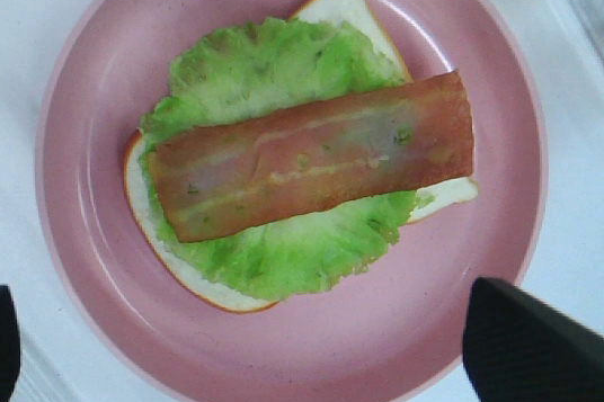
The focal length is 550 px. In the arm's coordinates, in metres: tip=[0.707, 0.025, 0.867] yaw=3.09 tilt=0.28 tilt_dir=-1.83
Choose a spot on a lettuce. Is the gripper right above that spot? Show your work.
Lettuce: at (249, 70)
Spot straight below the gripper: (220, 231)
Gap right in the picture ≈ 0.011 m
Gap up in the picture ≈ 0.064 m
Picture right, in the arm's axes = (cos(yaw), sin(yaw)) = (cos(3.09), sin(3.09)) = (-0.999, 0.052)
Picture up, in the arm's axes = (-sin(yaw), cos(yaw)) = (-0.052, -0.999)
Move = gap right × picture right + gap up × picture up = 0.011 × (-0.999, 0.052) + 0.064 × (-0.052, -0.999) = (-0.014, -0.063) m
Goal = tip + move = (0.707, 0.025) + (-0.014, -0.063) = (0.693, -0.038) m
Distance to move = √((-0.014)² + (-0.063)²) = 0.065 m
Lined up (within 0.02 m)? 0.065 ≥ 0.02, so no
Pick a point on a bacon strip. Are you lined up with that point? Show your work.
Bacon strip: at (304, 159)
Spot straight below the gripper: (220, 231)
Gap right in the picture ≈ 0.033 m
Gap up in the picture ≈ 0.030 m
Picture right, in the arm's axes = (cos(yaw), sin(yaw)) = (cos(3.09), sin(3.09)) = (-0.999, 0.052)
Picture up, in the arm's axes = (-sin(yaw), cos(yaw)) = (-0.052, -0.999)
Move = gap right × picture right + gap up × picture up = 0.033 × (-0.999, 0.052) + 0.030 × (-0.052, -0.999) = (-0.035, -0.028) m
Goal = tip + move = (0.707, 0.025) + (-0.035, -0.028) = (0.672, -0.003) m
Distance to move = √((-0.035)² + (-0.028)²) = 0.045 m
Lined up (within 0.02 m)? 0.045 ≥ 0.02, so no
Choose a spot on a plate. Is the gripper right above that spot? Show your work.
Plate: at (342, 354)
Spot straight below the gripper: (220, 231)
Gap right in the picture ≈ 0.058 m
Gap up in the picture ≈ -0.062 m
Picture right, in the arm's axes = (cos(yaw), sin(yaw)) = (cos(3.09), sin(3.09)) = (-0.999, 0.052)
Picture up, in the arm's axes = (-sin(yaw), cos(yaw)) = (-0.052, -0.999)
Move = gap right × picture right + gap up × picture up = 0.058 × (-0.999, 0.052) + (-0.062) × (-0.052, -0.999) = (-0.055, 0.065) m
Goal = tip + move = (0.707, 0.025) + (-0.055, 0.065) = (0.652, 0.090) m
Distance to move = √((-0.055)² + 0.065²) = 0.085 m
Lined up (within 0.02 m)? 0.085 ≥ 0.02, so no
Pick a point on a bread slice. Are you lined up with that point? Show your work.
Bread slice: at (339, 2)
Spot straight below the gripper: (220, 231)
Gap right in the picture ≈ 0.047 m
Gap up in the picture ≈ 0.093 m
Picture right, in the arm's axes = (cos(yaw), sin(yaw)) = (cos(3.09), sin(3.09)) = (-0.999, 0.052)
Picture up, in the arm's axes = (-sin(yaw), cos(yaw)) = (-0.052, -0.999)
Move = gap right × picture right + gap up × picture up = 0.047 × (-0.999, 0.052) + 0.093 × (-0.052, -0.999) = (-0.052, -0.090) m
Goal = tip + move = (0.707, 0.025) + (-0.052, -0.090) = (0.655, -0.065) m
Distance to move = √((-0.052)² + (-0.090)²) = 0.104 m
Lined up (within 0.02 m)? 0.104 ≥ 0.02, so no
